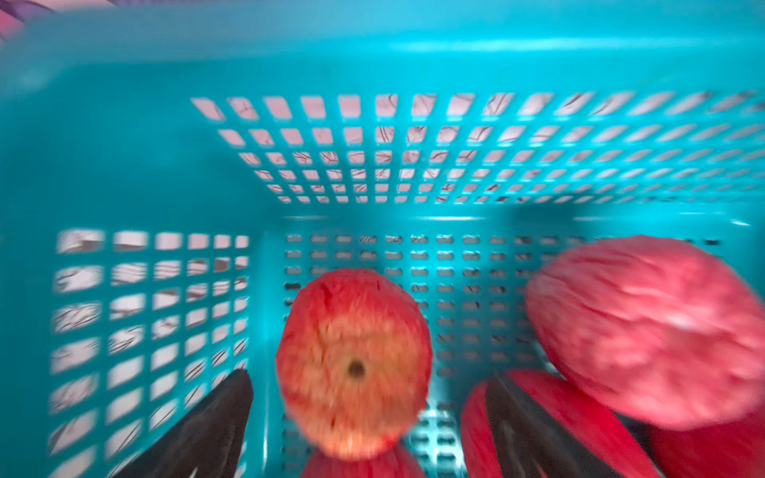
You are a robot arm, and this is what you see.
Would the round bare apple at pixel (354, 355) go between two walls 3 cm apart?
(A) Yes
(B) No
(B) No
distance the round bare apple at pixel (354, 355) and the teal basket at pixel (235, 148)
(A) 4.3 cm
(B) 8.5 cm
(B) 8.5 cm
